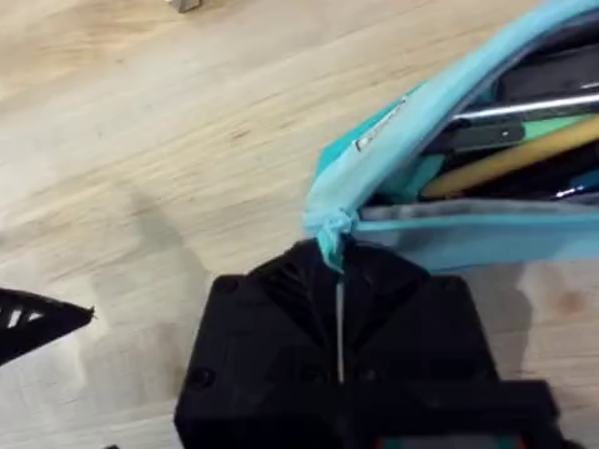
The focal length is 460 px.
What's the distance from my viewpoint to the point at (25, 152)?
About 13.2 in
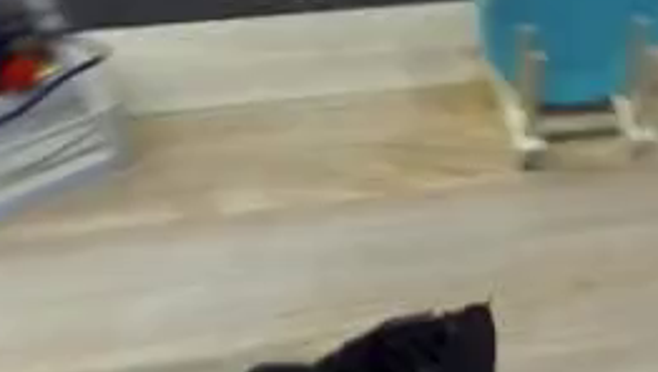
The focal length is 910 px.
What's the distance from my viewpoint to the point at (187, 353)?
About 18.3 in
